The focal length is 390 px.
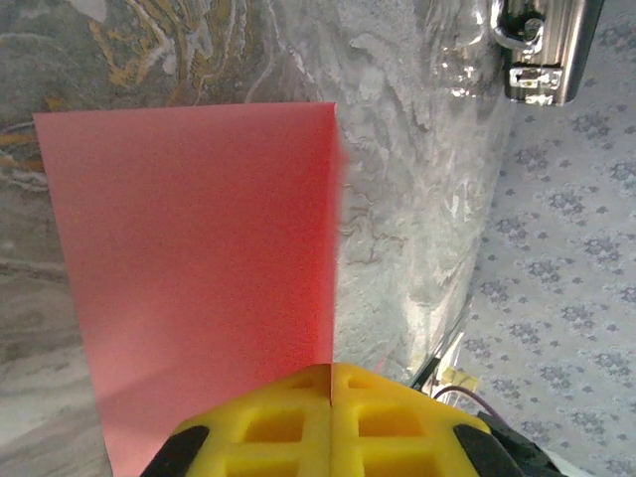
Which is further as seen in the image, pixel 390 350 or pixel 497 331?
pixel 497 331

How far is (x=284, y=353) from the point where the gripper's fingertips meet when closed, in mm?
61

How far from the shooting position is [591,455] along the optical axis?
0.632 metres

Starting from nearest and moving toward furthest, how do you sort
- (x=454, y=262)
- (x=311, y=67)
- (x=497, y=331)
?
(x=311, y=67), (x=454, y=262), (x=497, y=331)

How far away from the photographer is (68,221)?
0.267 ft

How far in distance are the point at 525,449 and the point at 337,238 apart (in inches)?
12.89

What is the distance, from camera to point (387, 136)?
0.207 metres

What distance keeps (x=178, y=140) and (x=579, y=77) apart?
39.7 centimetres

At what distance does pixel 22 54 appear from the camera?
68 millimetres

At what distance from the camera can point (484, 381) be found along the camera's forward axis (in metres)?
0.713

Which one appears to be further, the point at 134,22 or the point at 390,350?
the point at 390,350

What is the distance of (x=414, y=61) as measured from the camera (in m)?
0.210

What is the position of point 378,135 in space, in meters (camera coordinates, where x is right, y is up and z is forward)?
(0.028, 0.052, 0.197)

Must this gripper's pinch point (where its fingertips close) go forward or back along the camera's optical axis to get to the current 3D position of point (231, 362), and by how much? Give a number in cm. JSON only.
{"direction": "forward", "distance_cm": 3.8}

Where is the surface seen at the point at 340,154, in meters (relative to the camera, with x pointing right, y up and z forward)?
(0.008, 0.037, 0.169)

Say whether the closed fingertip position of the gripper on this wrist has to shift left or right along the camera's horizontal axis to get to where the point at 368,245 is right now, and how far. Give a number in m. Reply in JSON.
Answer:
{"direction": "right", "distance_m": 0.025}

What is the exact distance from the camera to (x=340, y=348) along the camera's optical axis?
23.1 centimetres

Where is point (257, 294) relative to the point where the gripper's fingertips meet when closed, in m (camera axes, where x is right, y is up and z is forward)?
(-0.023, 0.016, 0.040)

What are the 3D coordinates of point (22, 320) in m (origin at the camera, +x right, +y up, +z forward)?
(-0.062, -0.017, 0.080)

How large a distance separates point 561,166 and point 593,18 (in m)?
0.312

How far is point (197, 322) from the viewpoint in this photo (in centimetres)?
11.6

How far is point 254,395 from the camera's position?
0.243 ft

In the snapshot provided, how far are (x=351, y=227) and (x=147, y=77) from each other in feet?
0.419

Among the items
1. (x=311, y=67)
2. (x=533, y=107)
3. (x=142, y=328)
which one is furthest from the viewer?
(x=533, y=107)

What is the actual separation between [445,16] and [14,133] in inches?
9.22

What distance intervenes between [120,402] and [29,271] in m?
0.047

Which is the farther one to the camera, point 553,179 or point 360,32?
point 553,179
